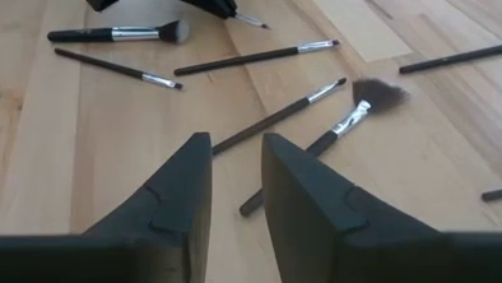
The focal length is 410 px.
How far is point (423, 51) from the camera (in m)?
0.331
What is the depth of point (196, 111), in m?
0.308
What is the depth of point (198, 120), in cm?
29.9
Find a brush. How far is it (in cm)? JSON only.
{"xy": [173, 32], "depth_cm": 37.8}
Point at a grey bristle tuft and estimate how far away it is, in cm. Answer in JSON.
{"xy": [372, 91], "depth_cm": 30.1}
